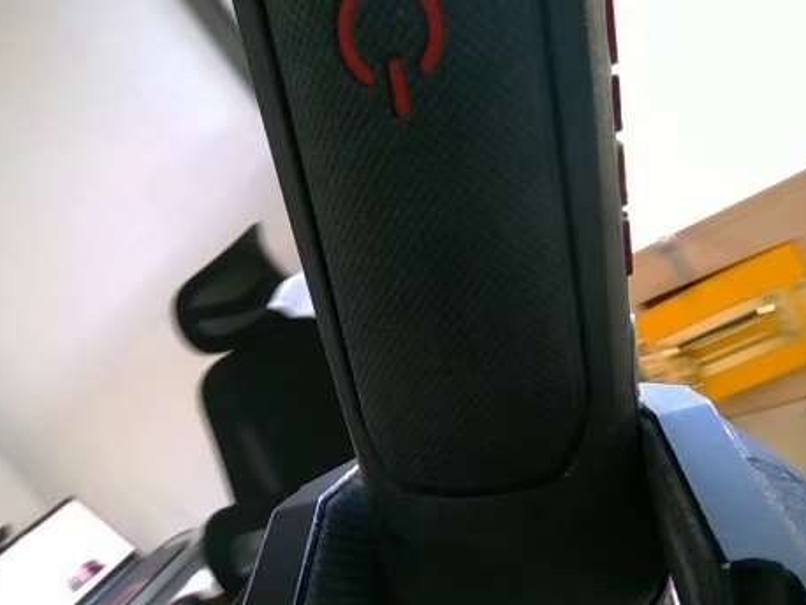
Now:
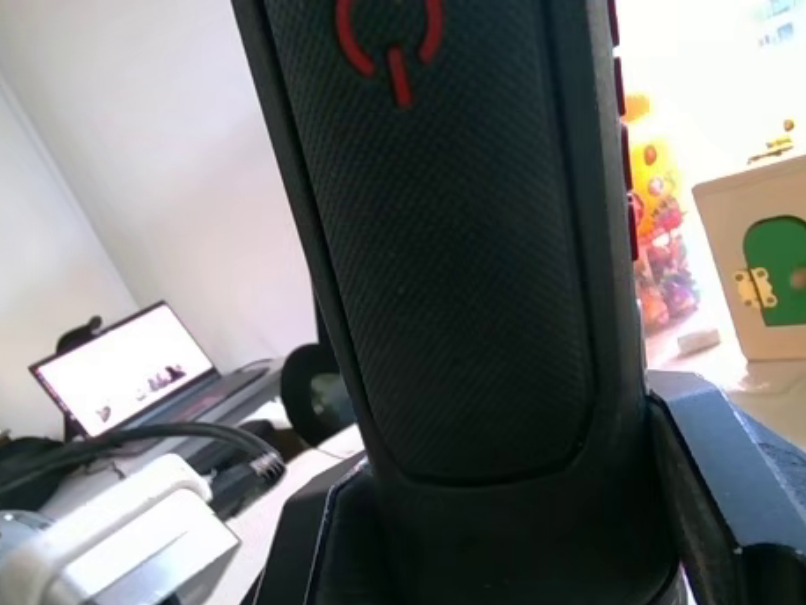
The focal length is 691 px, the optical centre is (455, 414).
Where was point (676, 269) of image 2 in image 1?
hidden
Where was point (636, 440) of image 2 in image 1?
on the gripper
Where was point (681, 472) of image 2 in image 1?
on the gripper
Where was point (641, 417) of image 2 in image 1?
on the gripper
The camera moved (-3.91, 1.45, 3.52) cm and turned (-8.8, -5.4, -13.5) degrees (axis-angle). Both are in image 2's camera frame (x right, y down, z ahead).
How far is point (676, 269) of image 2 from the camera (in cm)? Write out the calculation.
Same point in image 1: hidden, so can't triangulate
Depth ≈ 51.5 cm
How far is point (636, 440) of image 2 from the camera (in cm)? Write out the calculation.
Same point in image 1: it moves with the camera, so can't triangulate
Depth ≈ 7.4 cm
